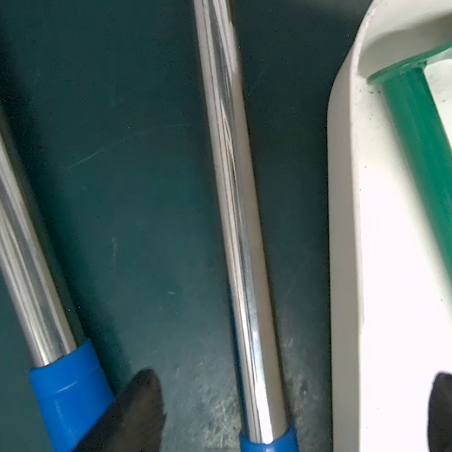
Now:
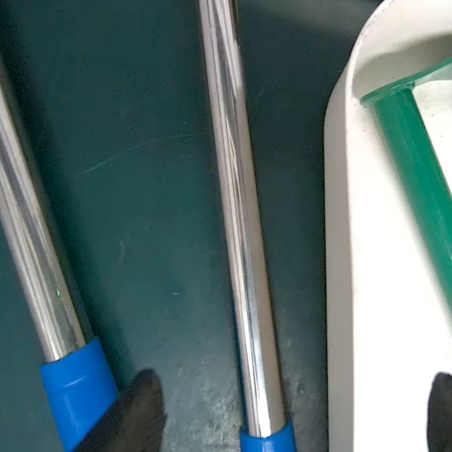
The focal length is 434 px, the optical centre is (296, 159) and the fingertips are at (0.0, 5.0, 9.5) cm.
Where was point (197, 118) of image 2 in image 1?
[191, 105]
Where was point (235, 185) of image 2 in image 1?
[231, 173]
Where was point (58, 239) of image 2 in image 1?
[45, 237]
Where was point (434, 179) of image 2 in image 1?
[446, 166]
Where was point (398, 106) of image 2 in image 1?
[408, 87]
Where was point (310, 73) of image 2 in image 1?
[312, 57]
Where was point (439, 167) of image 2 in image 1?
[451, 153]
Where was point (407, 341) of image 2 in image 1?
[415, 340]
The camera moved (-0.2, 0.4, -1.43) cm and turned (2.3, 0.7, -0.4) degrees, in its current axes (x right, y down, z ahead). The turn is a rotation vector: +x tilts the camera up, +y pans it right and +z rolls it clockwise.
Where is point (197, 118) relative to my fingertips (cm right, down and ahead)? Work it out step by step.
Match in image 1: (191, 105)
Lens distortion: small
Corrected for the turn = (191, 105) rotated by (-2.3, -0.7, 0.4) degrees = (186, 122)
Parallax in x = 186 - 197 = -11 px
Pixels from centre = 186 - 296 = -110 px
Depth = (focal length · move right - pixels from centre · move ahead) / parallax = (434 · (-0.2) - (-110) · (-1.43)) / (-11) = (-86.8 - 157.3) / (-11) = -244.1 / (-11) = 22.2 cm
Right of the camera = (x - centre x) · depth / focal length = (197 - 296) · 22.2 / 434 = -5.1 cm
Down from the camera = (y - centre y) · depth / focal length = (118 - 159) · 22.2 / 434 = -2.1 cm
Offset = (right, down, depth) - fingertips = (-5.1, -2.1, 22.2) - (0.0, 5.0, 9.5) = (-5.1, -7.1, 12.7) cm
Between the fingers? no
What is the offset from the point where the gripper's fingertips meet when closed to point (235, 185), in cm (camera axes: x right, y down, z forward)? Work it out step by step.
Match in image 1: (231, 173)
Lens distortion: small, but non-square pixels can throw off triangulation
Estimated depth ≈ 20.5 cm
Right of the camera = (x - centre x) · depth / focal length = (235 - 296) · 20.5 / 434 = -2.9 cm
Down from the camera = (y - centre y) · depth / focal length = (185 - 159) · 20.5 / 434 = 1.2 cm
Offset = (right, down, depth) - fingertips = (-2.9, 1.2, 20.5) - (0.0, 5.0, 9.5) = (-2.9, -3.8, 11.0) cm
Between the fingers? no
